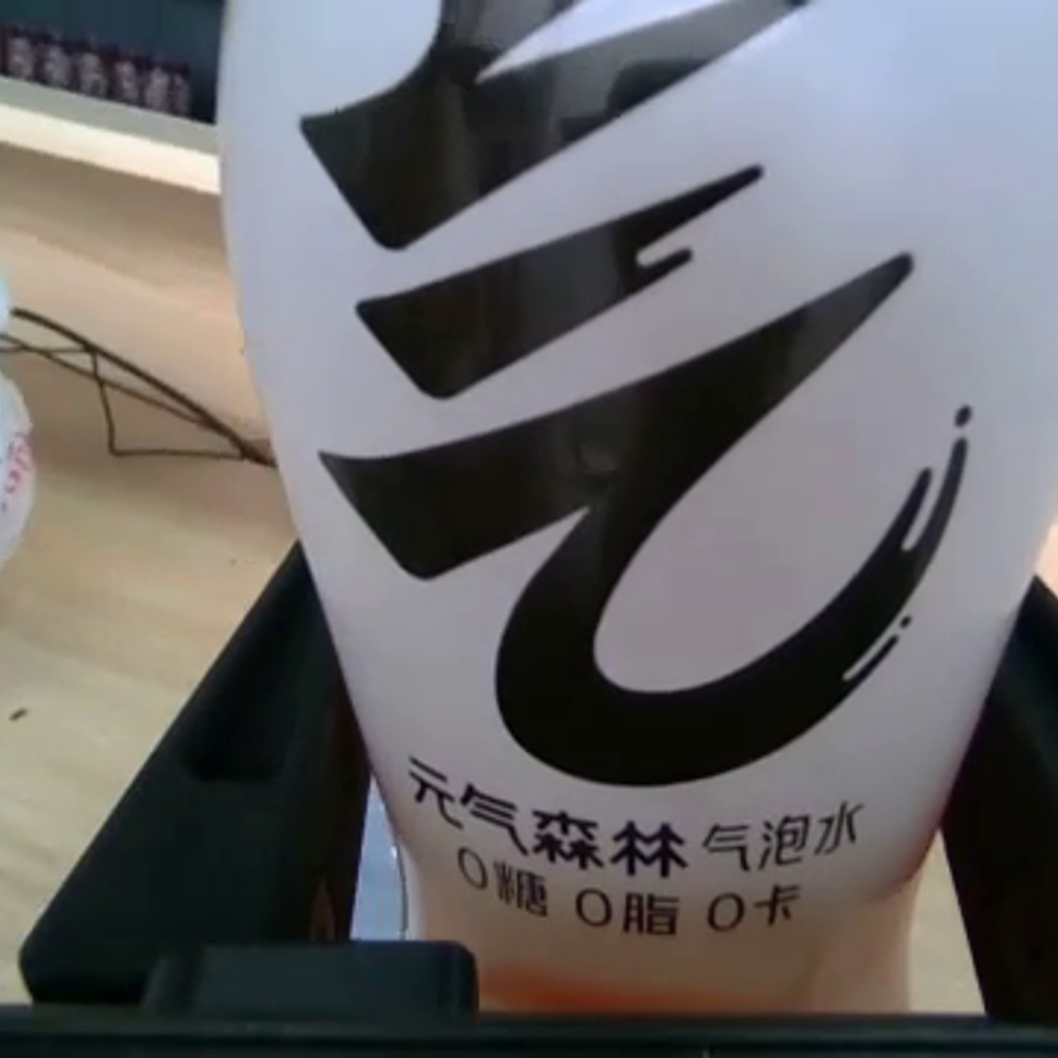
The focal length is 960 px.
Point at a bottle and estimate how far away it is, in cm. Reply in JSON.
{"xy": [668, 715], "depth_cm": 6.9}
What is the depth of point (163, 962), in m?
0.06
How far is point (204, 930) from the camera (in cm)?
6.6
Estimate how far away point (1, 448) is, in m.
0.35
